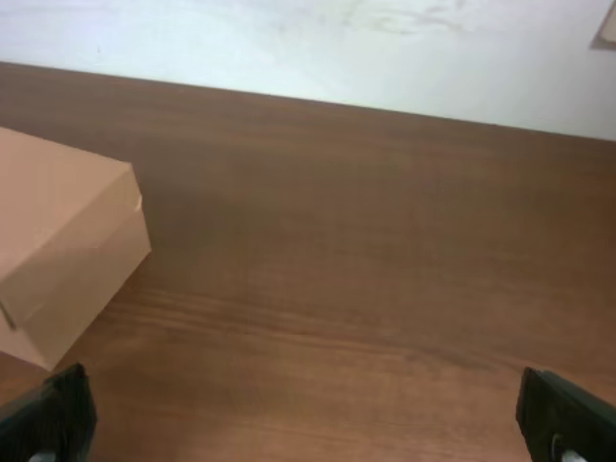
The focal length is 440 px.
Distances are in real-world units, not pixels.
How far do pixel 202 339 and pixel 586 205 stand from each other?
0.478 m

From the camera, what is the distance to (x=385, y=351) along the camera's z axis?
35.8 cm

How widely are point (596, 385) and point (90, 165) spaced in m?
0.439

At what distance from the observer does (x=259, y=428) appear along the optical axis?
30.5cm

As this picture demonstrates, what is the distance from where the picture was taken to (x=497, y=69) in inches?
24.00

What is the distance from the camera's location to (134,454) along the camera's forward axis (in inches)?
11.23

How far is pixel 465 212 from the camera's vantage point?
0.500 metres

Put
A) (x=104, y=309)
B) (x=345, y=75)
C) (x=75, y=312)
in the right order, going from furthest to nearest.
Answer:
(x=345, y=75)
(x=104, y=309)
(x=75, y=312)

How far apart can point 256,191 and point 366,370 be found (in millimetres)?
236

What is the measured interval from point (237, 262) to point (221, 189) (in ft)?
0.367

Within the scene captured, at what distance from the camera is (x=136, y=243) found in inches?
15.09

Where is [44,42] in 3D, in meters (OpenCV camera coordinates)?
(-0.385, -0.275, 0.636)

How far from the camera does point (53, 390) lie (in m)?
0.080

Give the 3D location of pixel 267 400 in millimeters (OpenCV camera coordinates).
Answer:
(-29, 123, 320)

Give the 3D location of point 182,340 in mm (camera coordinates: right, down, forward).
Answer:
(-100, 87, 348)

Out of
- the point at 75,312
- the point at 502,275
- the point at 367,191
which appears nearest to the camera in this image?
the point at 75,312

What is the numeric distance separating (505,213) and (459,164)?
0.320ft

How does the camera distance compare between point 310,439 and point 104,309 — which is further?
point 104,309

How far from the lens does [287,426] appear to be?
12.10 inches

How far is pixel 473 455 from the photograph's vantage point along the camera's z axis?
0.305m

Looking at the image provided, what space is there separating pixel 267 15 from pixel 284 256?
0.355 meters

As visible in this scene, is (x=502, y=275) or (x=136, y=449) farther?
(x=502, y=275)

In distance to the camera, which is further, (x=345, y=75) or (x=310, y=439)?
(x=345, y=75)
